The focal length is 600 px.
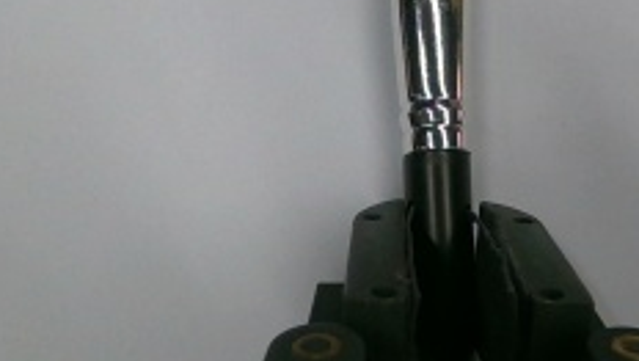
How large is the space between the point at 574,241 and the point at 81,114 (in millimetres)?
96

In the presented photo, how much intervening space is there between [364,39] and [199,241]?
0.049 meters

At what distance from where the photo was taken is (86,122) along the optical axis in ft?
0.395

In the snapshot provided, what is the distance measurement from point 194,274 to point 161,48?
44 mm

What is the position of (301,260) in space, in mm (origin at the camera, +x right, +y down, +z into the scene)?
(-3, 15, 111)

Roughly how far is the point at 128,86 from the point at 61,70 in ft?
0.043

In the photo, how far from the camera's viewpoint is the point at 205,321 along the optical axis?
0.112 metres

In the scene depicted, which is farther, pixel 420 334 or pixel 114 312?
pixel 114 312

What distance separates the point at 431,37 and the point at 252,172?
1.70 inches

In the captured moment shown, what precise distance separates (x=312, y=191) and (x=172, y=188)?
26 mm

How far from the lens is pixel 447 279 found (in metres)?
0.087

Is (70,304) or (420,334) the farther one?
(70,304)

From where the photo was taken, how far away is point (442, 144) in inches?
3.55

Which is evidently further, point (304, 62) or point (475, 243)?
point (304, 62)

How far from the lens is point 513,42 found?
113 mm

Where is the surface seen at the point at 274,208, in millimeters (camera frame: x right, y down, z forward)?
(-8, 5, 114)

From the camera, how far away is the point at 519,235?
0.271ft

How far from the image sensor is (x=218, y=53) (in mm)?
120

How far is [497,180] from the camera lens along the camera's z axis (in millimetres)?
109

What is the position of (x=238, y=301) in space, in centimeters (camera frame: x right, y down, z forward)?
(-1.5, 2.2, 11.2)

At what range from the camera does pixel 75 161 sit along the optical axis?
120 mm
